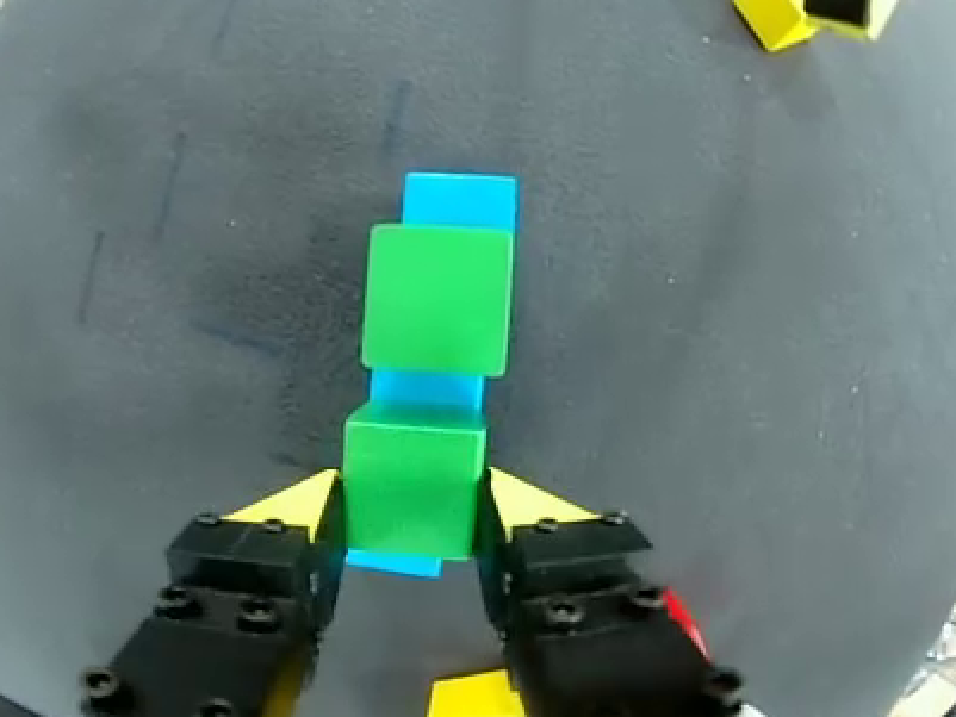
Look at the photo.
Edge to edge, how wide is the green cube at (437, 282)?
A: 0.7 inches
B: 1.2 inches

B

Tell me how far into the scene the green cube at (437, 282) sits, measured from the camera.
A: 4.3 inches
B: 7.7 inches

A

